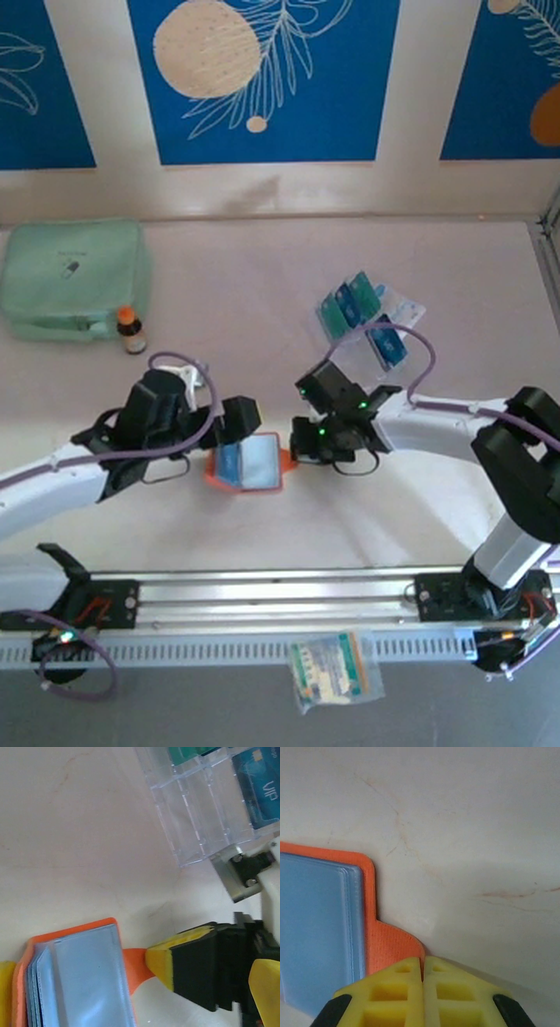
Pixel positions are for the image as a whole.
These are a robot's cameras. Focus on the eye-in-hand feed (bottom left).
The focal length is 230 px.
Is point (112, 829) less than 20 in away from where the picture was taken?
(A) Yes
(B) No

A

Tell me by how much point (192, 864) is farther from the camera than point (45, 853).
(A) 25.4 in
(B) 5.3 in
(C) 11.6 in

B

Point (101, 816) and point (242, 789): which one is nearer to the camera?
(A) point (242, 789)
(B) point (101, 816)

B

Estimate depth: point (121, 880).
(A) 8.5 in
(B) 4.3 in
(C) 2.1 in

A

